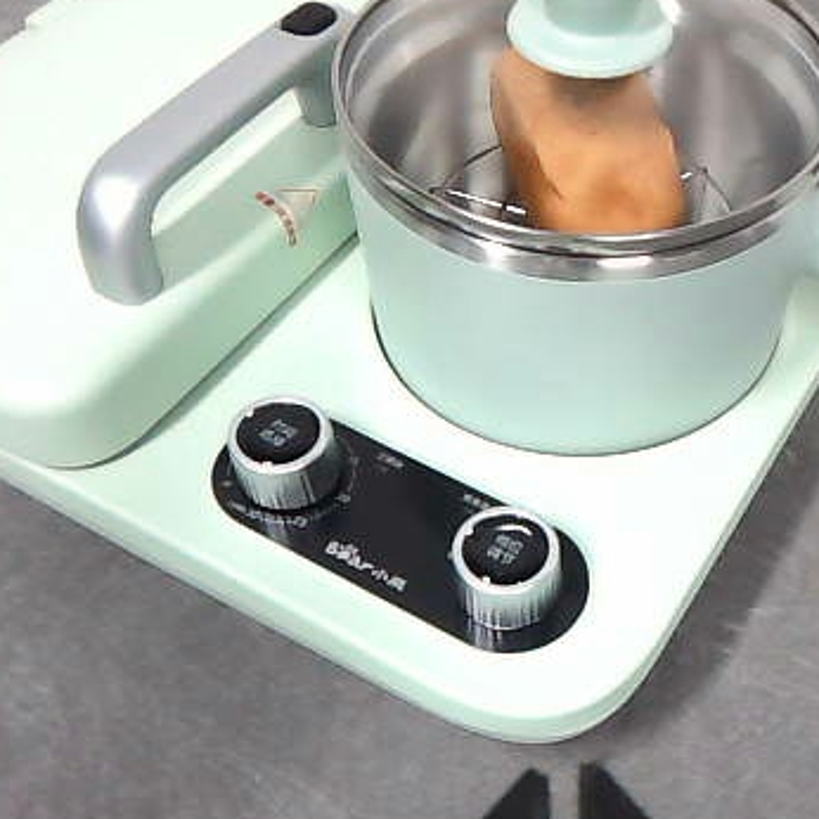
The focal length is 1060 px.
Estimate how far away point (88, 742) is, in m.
0.36
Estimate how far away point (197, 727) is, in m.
0.36
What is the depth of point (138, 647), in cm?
38.1
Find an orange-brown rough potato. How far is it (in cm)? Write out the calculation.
Position in the image: (588, 145)
Opposite edges: (500, 142), (673, 142)
Apparent size = 673 - 500 = 173 px
Physical size: about 5.8 cm
Distance = focal length * physical size / apparent size = 1060 * 5.8 / 173 = 35.5 cm
